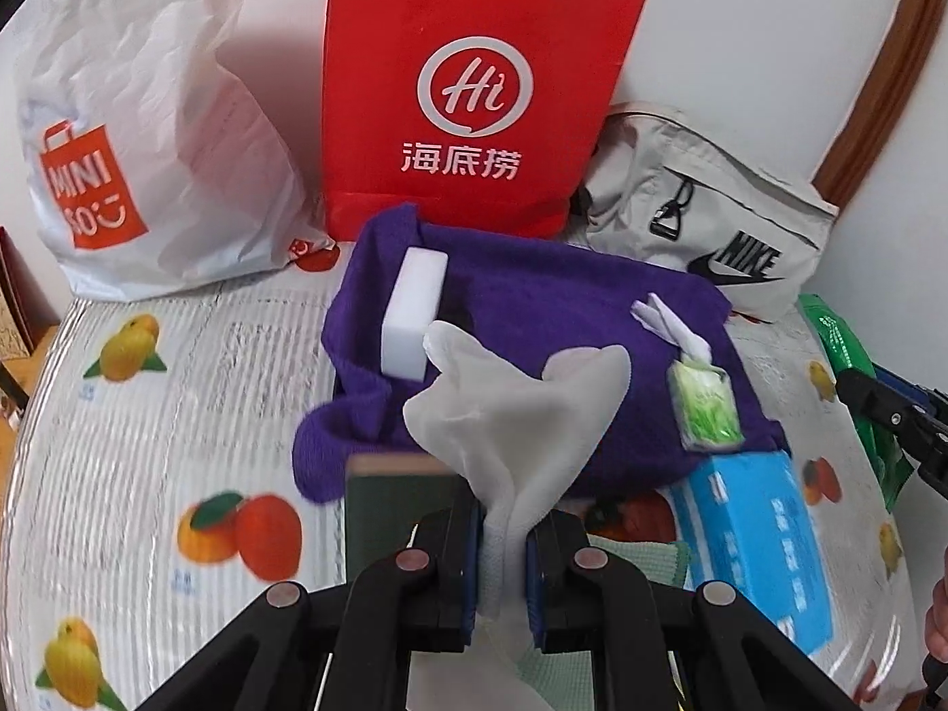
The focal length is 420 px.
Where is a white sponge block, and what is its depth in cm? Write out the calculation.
Position in the image: (415, 297)
Edges: (386, 308), (435, 318)
Apparent span = sqrt((435 - 386)^2 + (318 - 308)^2) = 50 px
True span ≈ 3.1 cm
Depth = focal length * true span / apparent span = 420 * 3.1 / 50 = 26.0 cm
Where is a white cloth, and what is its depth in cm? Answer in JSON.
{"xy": [521, 435], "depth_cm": 10.2}
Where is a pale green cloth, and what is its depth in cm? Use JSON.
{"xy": [558, 678], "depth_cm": 10.4}
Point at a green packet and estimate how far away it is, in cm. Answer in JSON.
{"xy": [702, 392], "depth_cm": 31.1}
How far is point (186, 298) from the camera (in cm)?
27.2
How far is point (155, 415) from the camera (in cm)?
21.5
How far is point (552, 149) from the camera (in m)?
0.31
